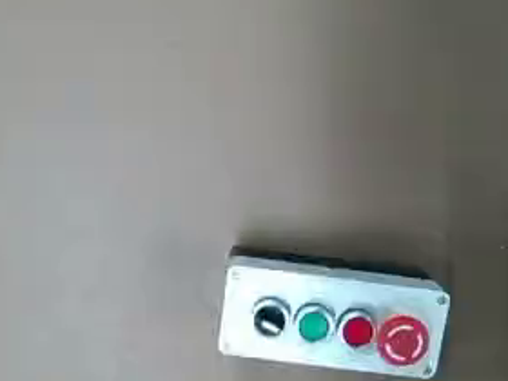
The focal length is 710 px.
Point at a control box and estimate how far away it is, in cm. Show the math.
Position in the image: (334, 327)
Edges: (223, 300), (446, 333)
Apparent size = √((446 − 223)² + (333 − 300)²) = 225 px
True size ≈ 17.2 cm
Depth = focal length × true size ÷ apparent size = 710 × 17.2 ÷ 225 = 54.3 cm
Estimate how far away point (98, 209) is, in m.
0.587
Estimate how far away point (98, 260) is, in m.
0.596
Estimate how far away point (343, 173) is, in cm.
58.1
